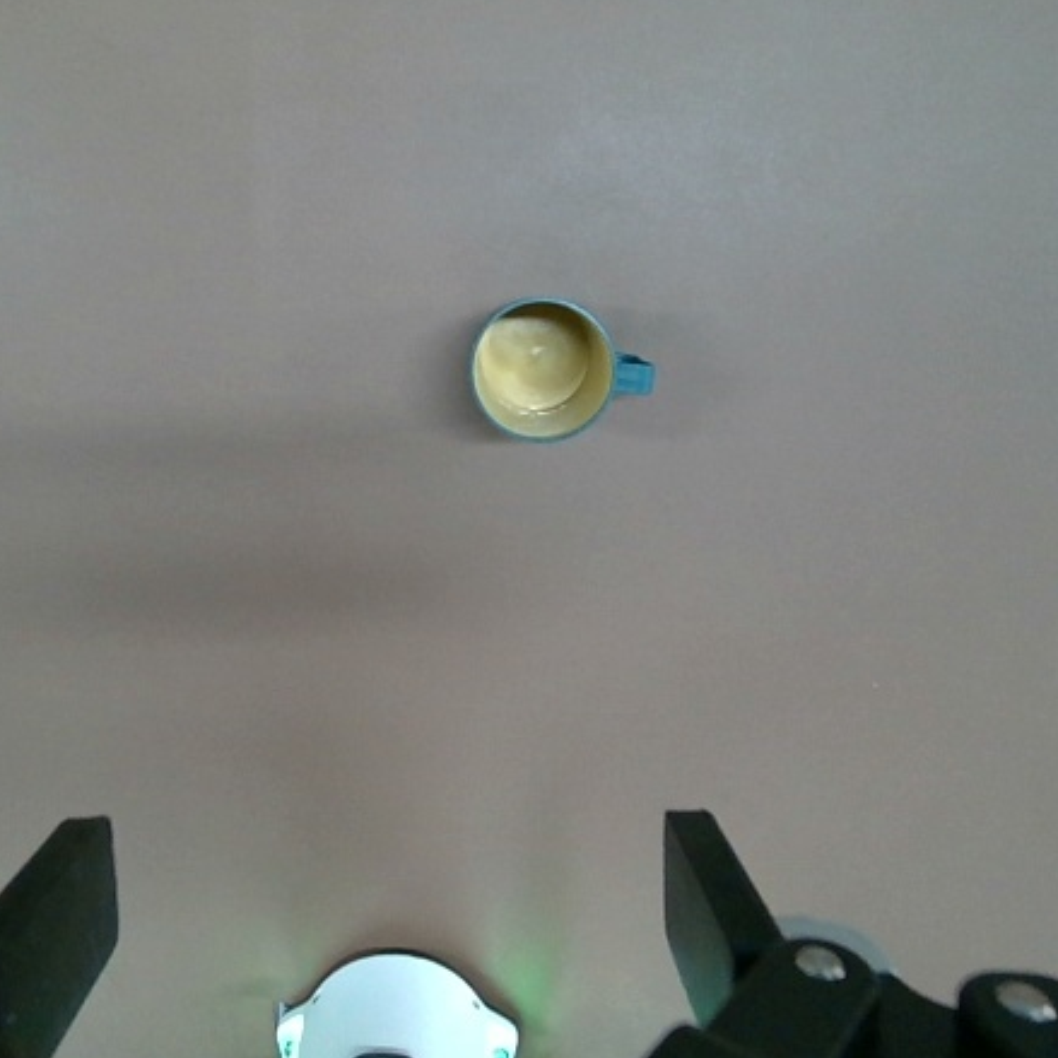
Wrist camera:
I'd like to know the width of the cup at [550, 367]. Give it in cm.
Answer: 9.2 centimetres
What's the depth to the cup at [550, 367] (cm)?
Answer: 61.2 centimetres
